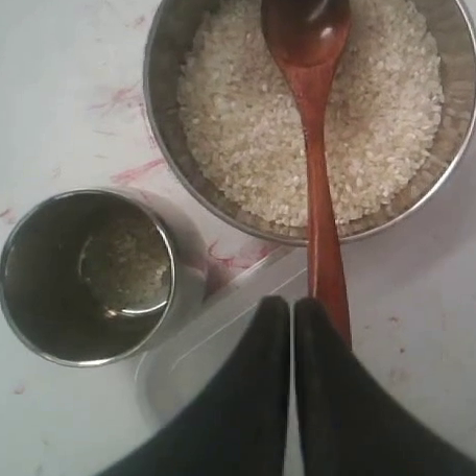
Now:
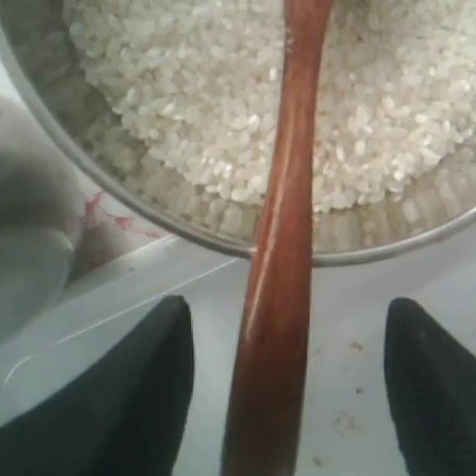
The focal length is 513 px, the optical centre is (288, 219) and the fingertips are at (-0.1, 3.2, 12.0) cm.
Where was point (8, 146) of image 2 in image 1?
[167, 219]
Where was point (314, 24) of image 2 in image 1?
[317, 120]
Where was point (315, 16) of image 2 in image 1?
[317, 116]
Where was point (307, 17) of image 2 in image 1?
[313, 118]
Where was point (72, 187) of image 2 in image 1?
[200, 241]
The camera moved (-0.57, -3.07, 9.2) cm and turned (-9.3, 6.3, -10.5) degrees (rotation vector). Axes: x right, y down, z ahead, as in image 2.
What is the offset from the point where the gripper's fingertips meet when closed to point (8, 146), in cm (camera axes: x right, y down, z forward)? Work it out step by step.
Same point in image 1: (167, 219)
Lens distortion: small
With the camera's turn undone = (167, 219) rotated by (9.3, -6.3, 10.5) degrees = (113, 105)
Disparity in x = 113 - 8 = 105 px
Pixels from centre = 113 - 288 = -175 px
Depth = (focal length · move right - pixels from centre · move ahead) / disparity = (513 · (-0.57) - (-175) · 9.2) / 105 = (-292.41 - (-1610)) / 105 = 1317.59 / 105 = 12.5 cm
Right of the camera = (x - centre x) · depth / focal length = (8 - 288) · 12.5 / 513 = -6.8 cm
Down from the camera = (y - centre y) · depth / focal length = (146 - 219) · 12.5 / 513 = -1.8 cm
From the fingertips = (right, down, depth) - fingertips = (-6.8, -1.8, 12.5) - (-0.1, 3.2, 12.0) = (-6.7, -5.0, 0.5) cm
Between the fingers? no
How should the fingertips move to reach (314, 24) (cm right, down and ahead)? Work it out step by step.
Same point in image 1: (317, 120)
Lens distortion: small
With the camera's turn undone = (317, 120) rotated by (9.3, -6.3, 10.5) degrees = (287, 33)
Disparity in x = 287 - 314 = -27 px
Pixels from centre = 287 - 288 = -1 px
Depth = (focal length · move right - pixels from centre · move ahead) / disparity = (513 · (-0.57) - (-1) · 9.2) / (-27) = (-292.41 - (-9.2)) / (-27) = -283.21 / (-27) = 10.5 cm
Right of the camera = (x - centre x) · depth / focal length = (314 - 288) · 10.5 / 513 = 0.5 cm
Down from the camera = (y - centre y) · depth / focal length = (24 - 219) · 10.5 / 513 = -4.0 cm
From the fingertips = (right, down, depth) - fingertips = (0.5, -4.0, 10.5) - (-0.1, 3.2, 12.0) = (0.6, -7.2, -1.5) cm
Between the fingers? no
